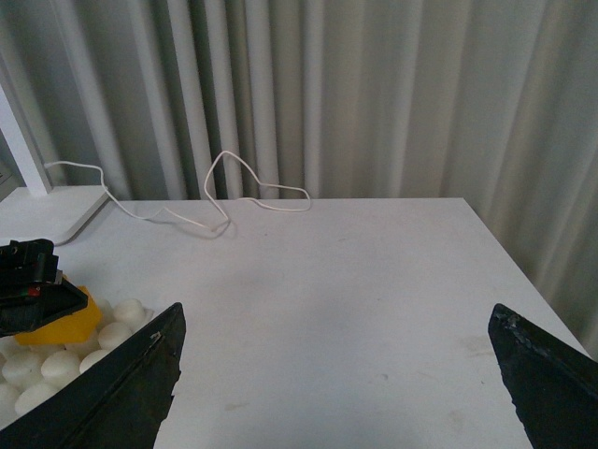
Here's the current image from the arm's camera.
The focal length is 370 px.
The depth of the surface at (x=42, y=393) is 0.274 metres.
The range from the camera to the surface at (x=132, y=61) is 0.540 metres.
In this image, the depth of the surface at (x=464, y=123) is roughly 0.590 metres.
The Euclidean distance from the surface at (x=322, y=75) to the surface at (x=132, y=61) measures 0.279 metres.
